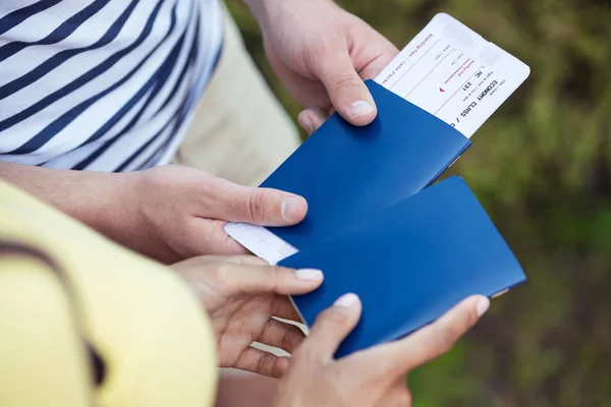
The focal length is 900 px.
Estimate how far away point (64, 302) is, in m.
0.345
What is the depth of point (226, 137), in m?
0.662
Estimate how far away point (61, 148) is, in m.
0.533
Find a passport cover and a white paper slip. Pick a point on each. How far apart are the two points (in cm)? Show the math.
Passport cover: at (409, 265), depth: about 48.3 cm
White paper slip: at (430, 86), depth: about 55.3 cm
Gap across the image: about 10.7 cm
Depth gap = 55.3 - 48.3 = 7.0 cm
Distance = sqrt(gap across the image^2 + depth gap^2) = sqrt(10.7^2 + 7.0^2) = 12.8 cm
